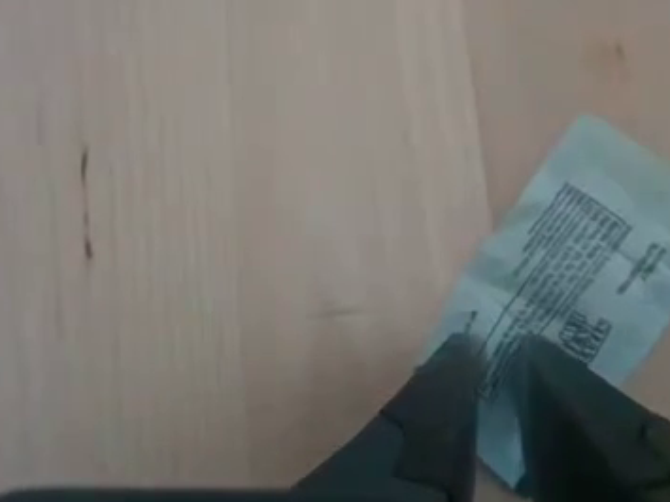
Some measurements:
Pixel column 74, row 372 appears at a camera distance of 9.9 cm.
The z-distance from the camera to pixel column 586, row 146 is 10.5 cm.
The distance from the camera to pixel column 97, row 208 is 10.5 cm.
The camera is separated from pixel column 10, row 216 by 10.6 cm.
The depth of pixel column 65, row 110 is 11.1 cm.
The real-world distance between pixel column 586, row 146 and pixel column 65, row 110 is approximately 9.0 cm.
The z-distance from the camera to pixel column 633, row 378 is 9.8 cm.
